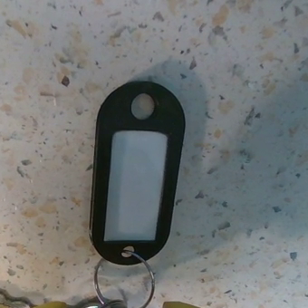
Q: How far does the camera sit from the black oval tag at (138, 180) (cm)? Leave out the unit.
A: 9.4
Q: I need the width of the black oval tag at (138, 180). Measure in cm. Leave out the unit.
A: 2.2
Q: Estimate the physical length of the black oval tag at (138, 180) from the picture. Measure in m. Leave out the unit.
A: 0.050
